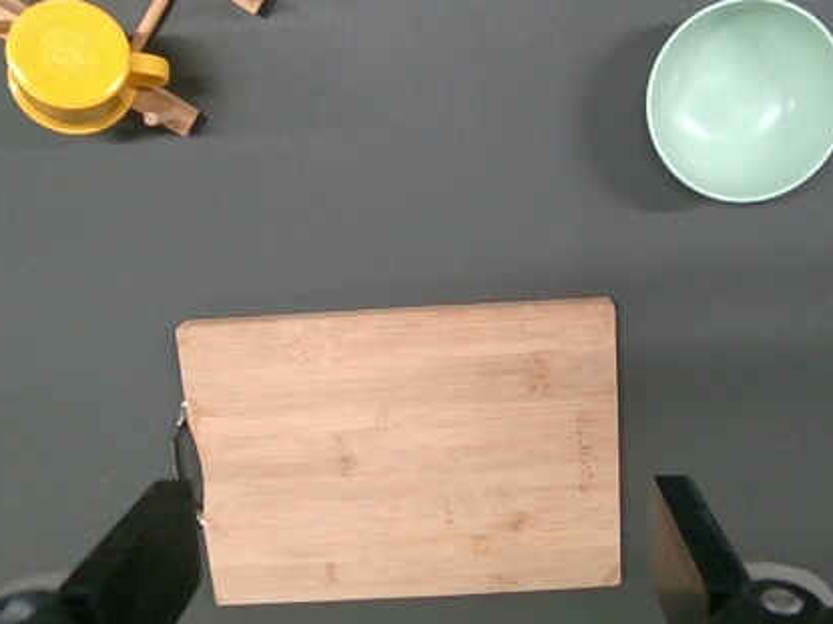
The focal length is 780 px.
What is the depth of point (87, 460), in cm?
61.8
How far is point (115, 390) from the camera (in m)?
0.607
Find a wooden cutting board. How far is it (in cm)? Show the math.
Pixel: (400, 450)
Endpoints: (202, 463), (616, 441)
Apparent size = √((616 − 202)² + (463 − 441)²) = 415 px
True size ≈ 32.4 cm
Distance from the camera = focal length × true size ÷ apparent size = 780 × 32.4 ÷ 415 = 60.9 cm
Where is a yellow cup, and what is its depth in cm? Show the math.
Pixel: (75, 73)
Endpoints: (13, 22), (127, 111)
Apparent size = √((127 − 13)² + (111 − 22)²) = 145 px
True size ≈ 8.6 cm
Distance from the camera = focal length × true size ÷ apparent size = 780 × 8.6 ÷ 145 = 46.3 cm
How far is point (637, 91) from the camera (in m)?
0.564
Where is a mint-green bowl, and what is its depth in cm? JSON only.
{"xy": [747, 85], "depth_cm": 55.1}
